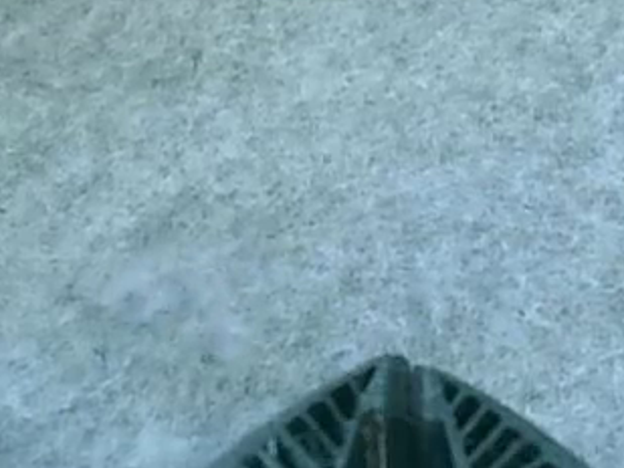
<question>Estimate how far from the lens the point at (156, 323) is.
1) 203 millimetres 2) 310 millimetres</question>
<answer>1</answer>
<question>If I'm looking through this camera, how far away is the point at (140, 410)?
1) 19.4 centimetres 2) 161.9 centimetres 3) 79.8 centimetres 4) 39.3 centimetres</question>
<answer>1</answer>
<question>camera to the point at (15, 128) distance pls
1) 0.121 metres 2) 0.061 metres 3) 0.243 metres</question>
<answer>3</answer>
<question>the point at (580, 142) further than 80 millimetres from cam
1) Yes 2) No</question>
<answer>1</answer>
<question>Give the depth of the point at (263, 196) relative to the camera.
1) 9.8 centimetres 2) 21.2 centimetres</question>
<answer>2</answer>
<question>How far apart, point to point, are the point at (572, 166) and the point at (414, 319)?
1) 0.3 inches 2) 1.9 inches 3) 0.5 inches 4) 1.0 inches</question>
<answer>2</answer>
